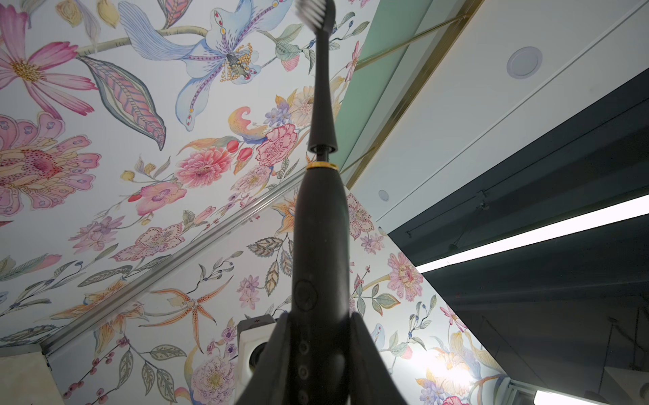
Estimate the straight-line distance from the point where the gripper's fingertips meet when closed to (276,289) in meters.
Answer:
0.720

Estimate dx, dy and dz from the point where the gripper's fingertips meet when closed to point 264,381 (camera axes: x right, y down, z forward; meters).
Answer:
(-0.016, -0.003, -0.033)

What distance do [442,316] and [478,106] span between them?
1.247 meters

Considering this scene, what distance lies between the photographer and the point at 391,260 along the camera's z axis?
0.895 meters

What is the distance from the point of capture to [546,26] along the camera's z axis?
3.458 feet

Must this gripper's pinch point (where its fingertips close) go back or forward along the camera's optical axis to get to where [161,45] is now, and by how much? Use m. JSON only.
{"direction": "forward", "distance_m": 0.182}

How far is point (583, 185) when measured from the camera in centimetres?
200.6

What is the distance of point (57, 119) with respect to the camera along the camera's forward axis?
25.8 centimetres

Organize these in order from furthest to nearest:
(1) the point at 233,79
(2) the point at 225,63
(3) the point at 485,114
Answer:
(3) the point at 485,114 → (1) the point at 233,79 → (2) the point at 225,63

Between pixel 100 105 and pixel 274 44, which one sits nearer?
pixel 100 105

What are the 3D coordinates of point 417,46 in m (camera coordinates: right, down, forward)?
(0.474, -0.697, 1.117)

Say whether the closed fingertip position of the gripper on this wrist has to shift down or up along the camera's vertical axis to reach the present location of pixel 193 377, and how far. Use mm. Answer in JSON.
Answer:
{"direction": "down", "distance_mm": 409}

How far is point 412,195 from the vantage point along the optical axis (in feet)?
7.509

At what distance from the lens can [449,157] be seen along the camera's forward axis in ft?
5.817

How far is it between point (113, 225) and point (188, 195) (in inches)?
5.72

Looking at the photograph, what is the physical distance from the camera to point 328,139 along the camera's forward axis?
3.97 inches

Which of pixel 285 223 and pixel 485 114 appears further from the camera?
pixel 485 114

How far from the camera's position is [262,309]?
0.725 m

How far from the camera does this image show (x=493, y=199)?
8.741 feet

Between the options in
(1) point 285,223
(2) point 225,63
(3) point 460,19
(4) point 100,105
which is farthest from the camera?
(3) point 460,19

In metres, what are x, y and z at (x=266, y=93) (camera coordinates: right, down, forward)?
(-0.114, -0.201, 0.471)

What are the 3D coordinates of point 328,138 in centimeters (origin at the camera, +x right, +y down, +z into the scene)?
(0.3, -2.4, 10.1)

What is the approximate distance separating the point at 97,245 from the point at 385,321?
0.812 metres

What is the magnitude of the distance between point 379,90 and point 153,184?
110.1 cm

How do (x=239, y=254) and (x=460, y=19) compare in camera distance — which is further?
(x=460, y=19)

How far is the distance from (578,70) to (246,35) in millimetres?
1521

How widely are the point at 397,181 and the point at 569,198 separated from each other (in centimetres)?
156.1
